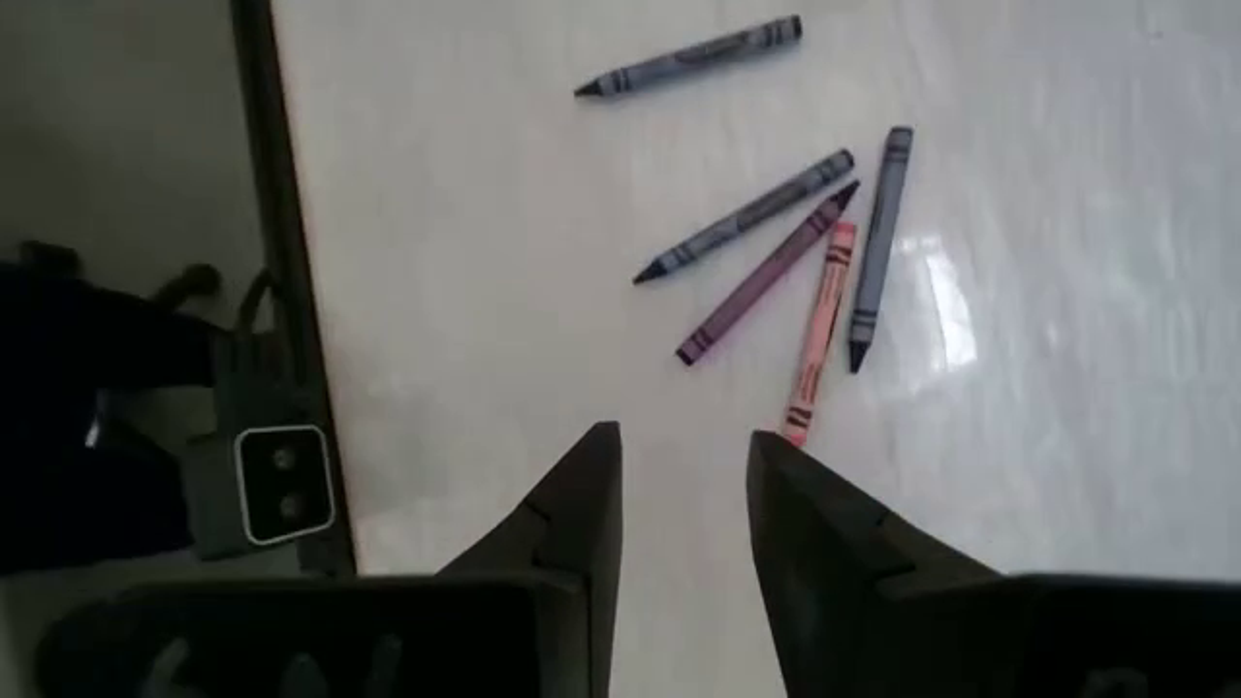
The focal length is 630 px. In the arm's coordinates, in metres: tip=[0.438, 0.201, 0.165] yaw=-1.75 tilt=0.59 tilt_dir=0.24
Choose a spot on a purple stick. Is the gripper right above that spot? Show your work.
Purple stick: at (766, 276)
Going straight down, the gripper lands at: (746, 461)
Error right in the picture: about 0.010 m
Error up in the picture: about 0.067 m
Picture right, in the arm's axes = (cos(yaw), sin(yaw)) = (cos(-1.75), sin(-1.75)) = (-0.178, -0.984)
Picture up, in the arm's axes = (-sin(yaw), cos(yaw)) = (0.984, -0.178)
Move = error right * picture right + error up * picture up = 0.010 * (-0.178, -0.984) + 0.067 * (0.984, -0.178) = (0.064, -0.022) m
New position = tip + move = (0.438, 0.201) + (0.064, -0.022) = (0.502, 0.179) m
Length of the move = sqrt(0.064^2 + (-0.022)^2) = 0.068 m
Lined up (within 0.02 m)? 0.068 >= 0.02, so no
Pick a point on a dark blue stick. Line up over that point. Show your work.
Dark blue stick: at (873, 249)
Going straight down, the gripper lands at: (746, 461)
Error right in the picture: about 0.047 m
Error up in the picture: about 0.075 m
Picture right, in the arm's axes = (cos(yaw), sin(yaw)) = (cos(-1.75), sin(-1.75)) = (-0.178, -0.984)
Picture up, in the arm's axes = (-sin(yaw), cos(yaw)) = (0.984, -0.178)
Move = error right * picture right + error up * picture up = 0.047 * (-0.178, -0.984) + 0.075 * (0.984, -0.178) = (0.065, -0.060) m
New position = tip + move = (0.438, 0.201) + (0.065, -0.060) = (0.503, 0.141) m
Length of the move = sqrt(0.065^2 + (-0.060)^2) = 0.088 m
Lined up already (within 0.02 m)? 0.088 >= 0.02, so no
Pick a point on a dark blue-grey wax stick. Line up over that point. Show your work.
Dark blue-grey wax stick: at (693, 61)
Going straight down, the gripper lands at: (746, 461)
Error right in the picture: about -0.015 m
Error up in the picture: about 0.154 m
Picture right, in the arm's axes = (cos(yaw), sin(yaw)) = (cos(-1.75), sin(-1.75)) = (-0.178, -0.984)
Picture up, in the arm's axes = (-sin(yaw), cos(yaw)) = (0.984, -0.178)
Move = error right * picture right + error up * picture up = -0.015 * (-0.178, -0.984) + 0.154 * (0.984, -0.178) = (0.154, -0.013) m
New position = tip + move = (0.438, 0.201) + (0.154, -0.013) = (0.592, 0.188) m
Length of the move = sqrt(0.154^2 + (-0.013)^2) = 0.155 m
Lined up already (within 0.02 m)? 0.155 >= 0.02, so no
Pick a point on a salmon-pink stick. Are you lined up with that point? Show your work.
Salmon-pink stick: at (819, 336)
Going straight down, the gripper lands at: (746, 461)
Error right in the picture: about 0.027 m
Error up in the picture: about 0.045 m
Picture right, in the arm's axes = (cos(yaw), sin(yaw)) = (cos(-1.75), sin(-1.75)) = (-0.178, -0.984)
Picture up, in the arm's axes = (-sin(yaw), cos(yaw)) = (0.984, -0.178)
Move = error right * picture right + error up * picture up = 0.027 * (-0.178, -0.984) + 0.045 * (0.984, -0.178) = (0.039, -0.035) m
New position = tip + move = (0.438, 0.201) + (0.039, -0.035) = (0.477, 0.166) m
Length of the move = sqrt(0.039^2 + (-0.035)^2) = 0.052 m
Lined up (within 0.02 m)? 0.052 >= 0.02, so no
